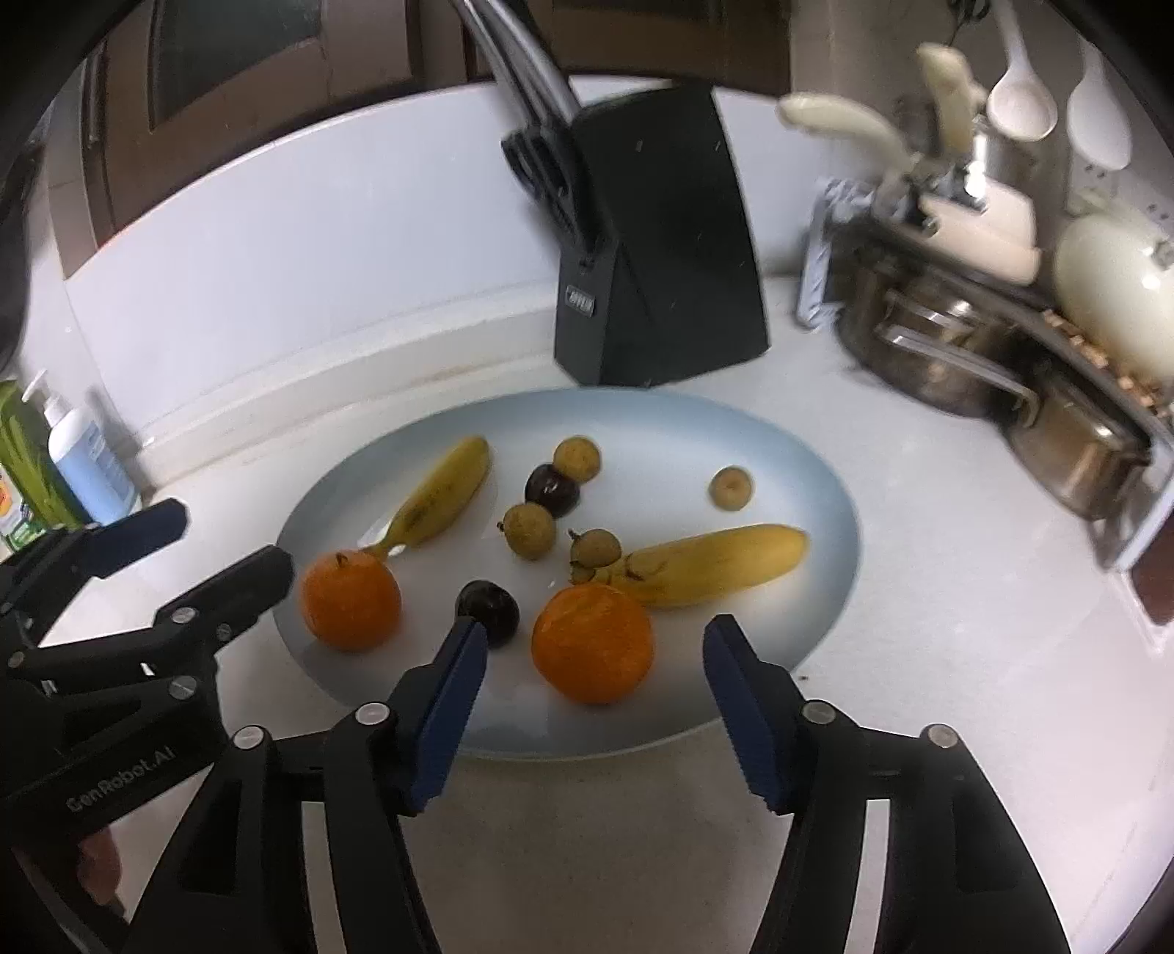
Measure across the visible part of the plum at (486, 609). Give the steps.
True size: about 2.9 cm
Endpoints: (462, 588), (515, 634)
Size in the image = sqrt((515 - 462)^2 + (634 - 588)^2) = 70 px
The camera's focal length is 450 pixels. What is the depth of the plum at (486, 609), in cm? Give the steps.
Depth = focal length * true size / size in the image = 450 * 2.9 / 70 = 18.6 cm
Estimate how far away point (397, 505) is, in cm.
25.1
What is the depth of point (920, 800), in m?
0.043
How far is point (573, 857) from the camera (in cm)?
12.6
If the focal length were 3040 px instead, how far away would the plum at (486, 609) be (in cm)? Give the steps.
Depth = focal length * true size / size in the image = 3040 * 2.9 / 70 = 125.9 cm
